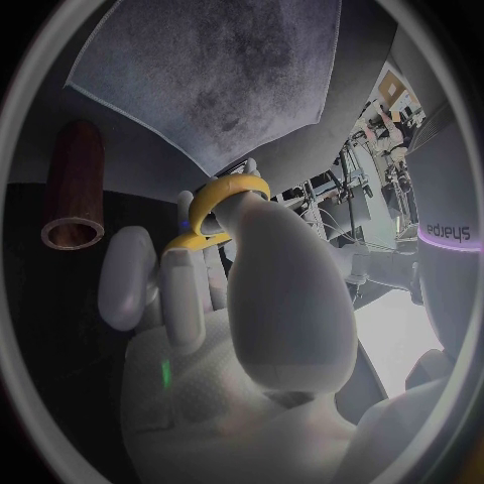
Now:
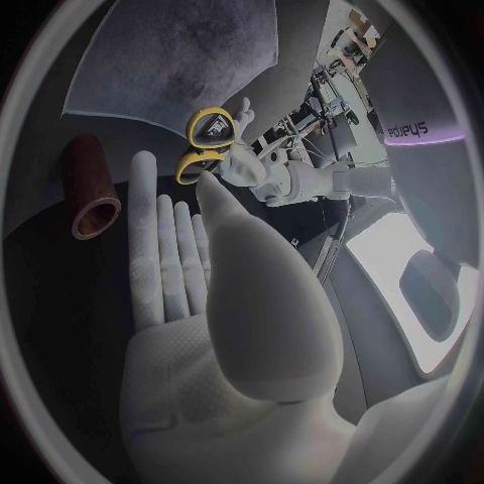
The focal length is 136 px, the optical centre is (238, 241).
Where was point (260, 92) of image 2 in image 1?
[293, 148]
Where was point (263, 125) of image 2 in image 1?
[286, 183]
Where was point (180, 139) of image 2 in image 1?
[199, 172]
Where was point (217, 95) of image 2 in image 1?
[249, 137]
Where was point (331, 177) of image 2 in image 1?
[351, 260]
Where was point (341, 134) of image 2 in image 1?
[357, 206]
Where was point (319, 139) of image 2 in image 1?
[334, 207]
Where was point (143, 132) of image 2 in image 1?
[157, 149]
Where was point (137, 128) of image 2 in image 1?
[151, 141]
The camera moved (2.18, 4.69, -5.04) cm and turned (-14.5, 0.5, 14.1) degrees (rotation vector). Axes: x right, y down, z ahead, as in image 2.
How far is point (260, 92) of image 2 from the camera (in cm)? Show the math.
Same point in image 1: (293, 148)
Lens distortion: too large to triangulate
Depth by eye ≈ 32.5 cm
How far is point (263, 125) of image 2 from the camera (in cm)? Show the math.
Same point in image 1: (286, 183)
Lens distortion: too large to triangulate
Depth by eye ≈ 55.9 cm
